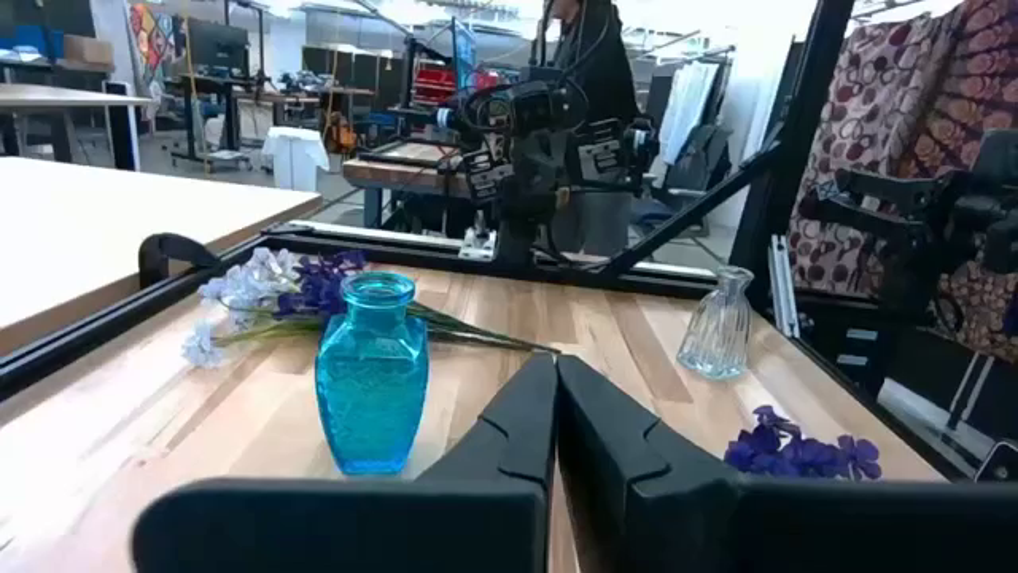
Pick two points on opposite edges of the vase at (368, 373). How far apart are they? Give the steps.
Actual size ≈ 6.5 cm
Endpoints: (315, 373), (427, 373)
Size in the image = 427 - 315 = 112 px
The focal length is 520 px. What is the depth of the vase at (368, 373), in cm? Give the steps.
Depth = focal length * actual size / size in the image = 520 * 6.5 / 112 = 30.2 cm
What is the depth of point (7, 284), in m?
0.559
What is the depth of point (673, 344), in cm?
61.1
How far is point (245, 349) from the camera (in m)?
0.487
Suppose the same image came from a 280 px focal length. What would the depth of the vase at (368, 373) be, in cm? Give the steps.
Depth = focal length * actual size / size in the image = 280 * 6.5 / 112 = 16.2 cm
